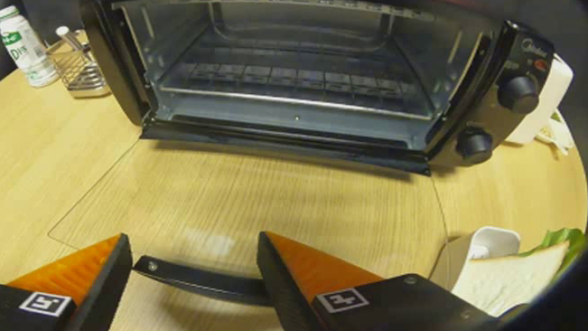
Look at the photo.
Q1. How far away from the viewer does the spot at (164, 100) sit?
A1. approx. 28.1 centimetres

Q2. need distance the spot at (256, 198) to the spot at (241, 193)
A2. approx. 1.6 centimetres

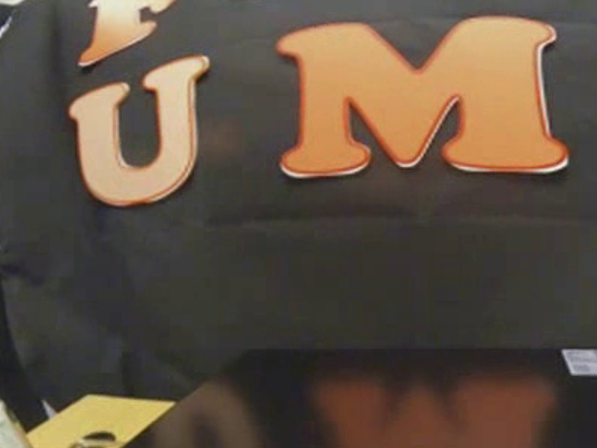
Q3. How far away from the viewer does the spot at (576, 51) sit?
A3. approx. 56.1 centimetres

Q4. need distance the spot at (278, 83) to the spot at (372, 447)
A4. approx. 62.4 centimetres

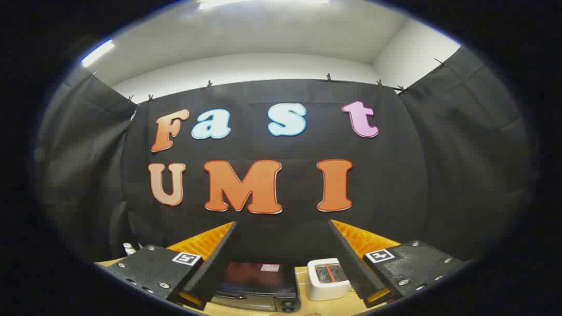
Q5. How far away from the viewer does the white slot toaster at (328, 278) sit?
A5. approx. 40.9 centimetres

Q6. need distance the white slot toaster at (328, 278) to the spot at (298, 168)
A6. approx. 56.6 centimetres

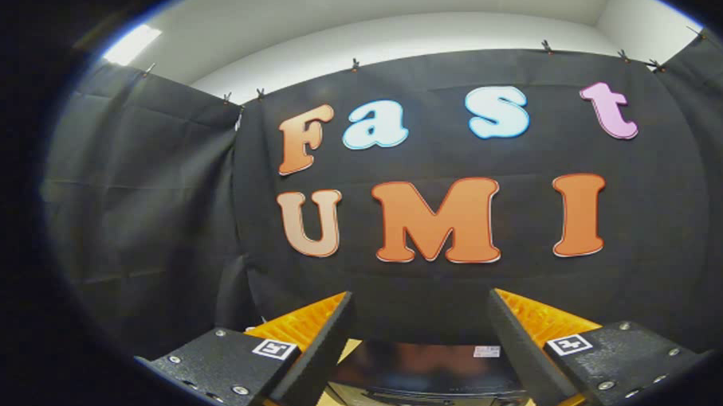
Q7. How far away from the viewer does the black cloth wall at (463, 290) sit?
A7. approx. 70.5 centimetres

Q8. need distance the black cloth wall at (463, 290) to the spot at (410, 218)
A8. approx. 30.8 centimetres

